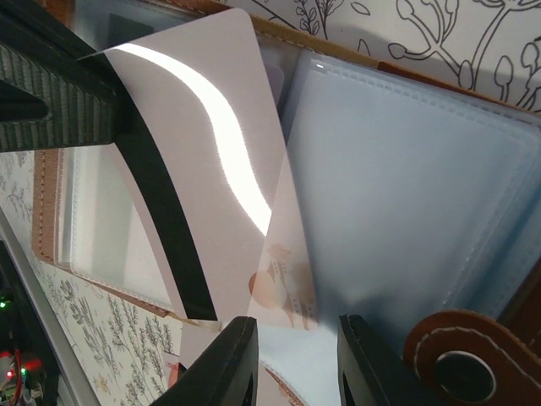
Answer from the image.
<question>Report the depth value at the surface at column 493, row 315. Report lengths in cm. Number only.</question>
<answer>6.8</answer>
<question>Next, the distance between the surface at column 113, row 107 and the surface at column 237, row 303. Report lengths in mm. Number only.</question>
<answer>68</answer>
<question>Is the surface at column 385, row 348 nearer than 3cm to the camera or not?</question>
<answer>No.</answer>
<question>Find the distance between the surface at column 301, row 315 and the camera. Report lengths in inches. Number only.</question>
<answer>4.1</answer>
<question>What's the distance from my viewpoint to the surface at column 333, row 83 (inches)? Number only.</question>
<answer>3.4</answer>
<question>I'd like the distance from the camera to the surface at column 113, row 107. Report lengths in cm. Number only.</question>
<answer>9.2</answer>
